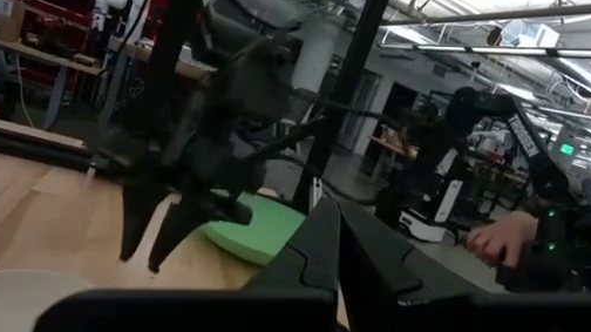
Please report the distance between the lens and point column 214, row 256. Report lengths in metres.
0.58 metres.
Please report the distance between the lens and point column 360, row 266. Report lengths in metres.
0.08 metres.
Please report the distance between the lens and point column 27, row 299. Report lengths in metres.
0.36 metres.
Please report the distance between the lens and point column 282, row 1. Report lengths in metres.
5.29 metres.
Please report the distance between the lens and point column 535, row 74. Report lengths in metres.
5.16 metres.
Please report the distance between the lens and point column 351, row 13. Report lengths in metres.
5.29 metres.
